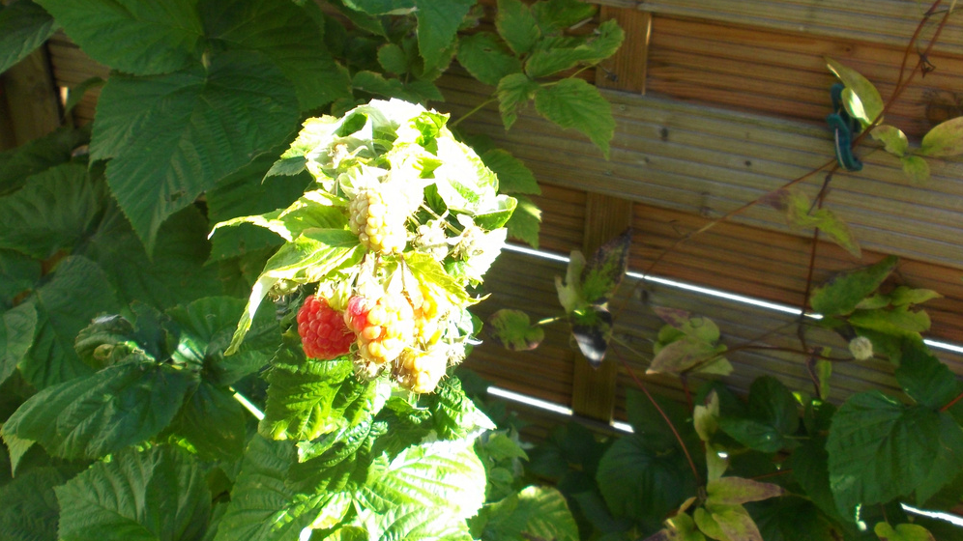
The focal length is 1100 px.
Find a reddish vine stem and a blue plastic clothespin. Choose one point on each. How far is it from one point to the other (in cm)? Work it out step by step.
Reddish vine stem: at (662, 413), depth ≈ 72.8 cm
Blue plastic clothespin: at (843, 130), depth ≈ 63.1 cm
Gap across the image ≈ 20.4 cm
Depth gap = 72.8 − 63.1 = 9.7 cm
Distance = √(gap across the image² + depth gap²) = √(20.4² + 9.7²) = 22.6 cm
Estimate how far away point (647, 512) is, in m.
0.714
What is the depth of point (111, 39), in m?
0.618
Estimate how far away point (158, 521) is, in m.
0.473
